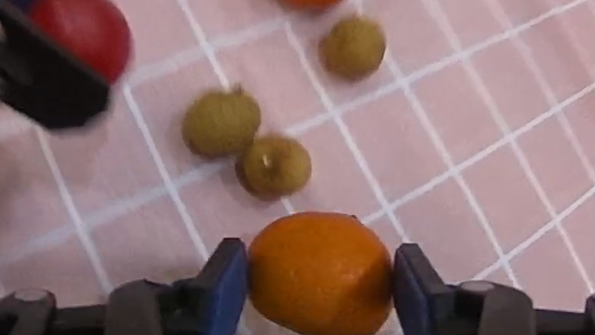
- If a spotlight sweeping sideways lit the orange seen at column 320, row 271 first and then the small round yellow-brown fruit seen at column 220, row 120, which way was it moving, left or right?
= left
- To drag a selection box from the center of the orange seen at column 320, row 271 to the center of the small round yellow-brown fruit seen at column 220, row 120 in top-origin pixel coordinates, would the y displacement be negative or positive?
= negative
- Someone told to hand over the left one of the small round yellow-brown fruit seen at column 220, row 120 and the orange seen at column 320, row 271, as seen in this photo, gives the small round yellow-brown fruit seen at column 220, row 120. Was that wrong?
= no
